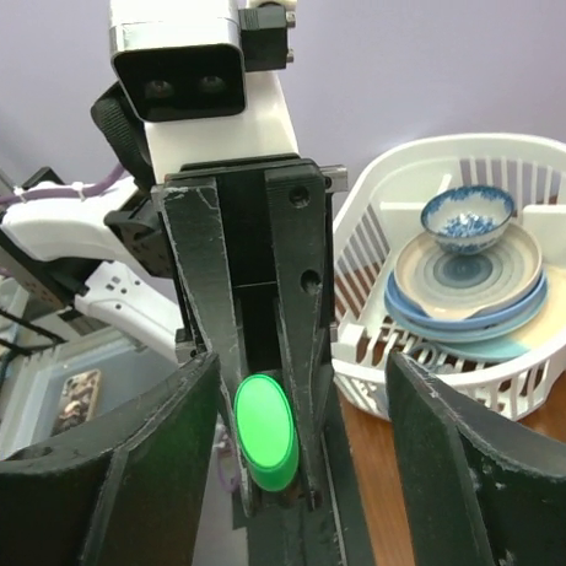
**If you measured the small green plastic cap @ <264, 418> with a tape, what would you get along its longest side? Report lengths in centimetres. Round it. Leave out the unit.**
4

